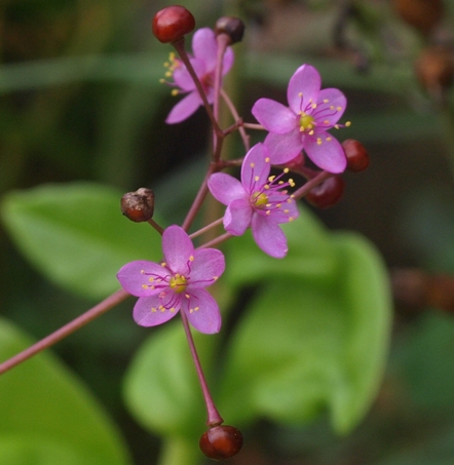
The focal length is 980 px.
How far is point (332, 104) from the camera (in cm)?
10.6
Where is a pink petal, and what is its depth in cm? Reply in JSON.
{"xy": [303, 87], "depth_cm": 10.3}
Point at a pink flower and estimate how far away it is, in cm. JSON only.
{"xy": [256, 201], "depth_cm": 10.1}
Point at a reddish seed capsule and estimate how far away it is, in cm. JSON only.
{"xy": [173, 24], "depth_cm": 10.0}
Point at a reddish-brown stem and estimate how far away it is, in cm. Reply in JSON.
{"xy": [201, 378], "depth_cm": 9.6}
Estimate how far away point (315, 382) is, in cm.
14.7
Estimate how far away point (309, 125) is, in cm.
10.3
